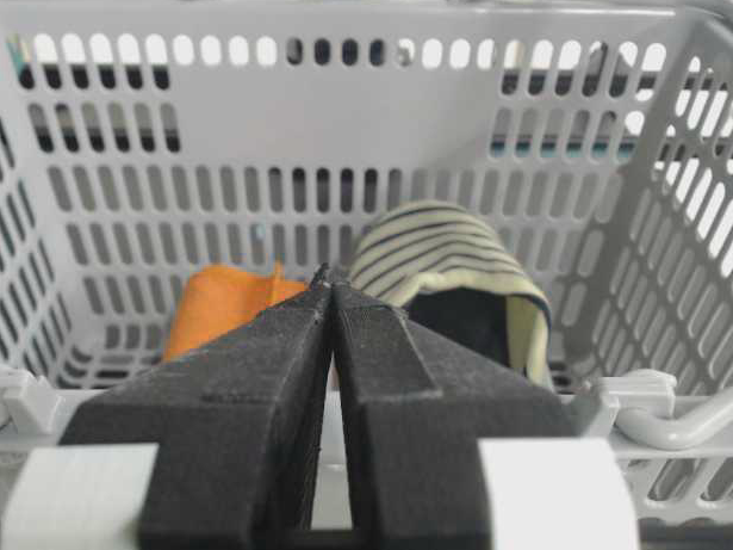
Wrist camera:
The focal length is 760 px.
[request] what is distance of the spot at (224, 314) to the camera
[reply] Around 17.9 inches
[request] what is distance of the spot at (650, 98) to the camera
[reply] Around 17.4 inches
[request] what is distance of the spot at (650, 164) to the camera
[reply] Around 18.4 inches
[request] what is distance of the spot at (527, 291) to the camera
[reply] Around 15.4 inches
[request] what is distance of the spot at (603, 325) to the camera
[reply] Around 21.0 inches
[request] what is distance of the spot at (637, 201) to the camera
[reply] Around 19.2 inches
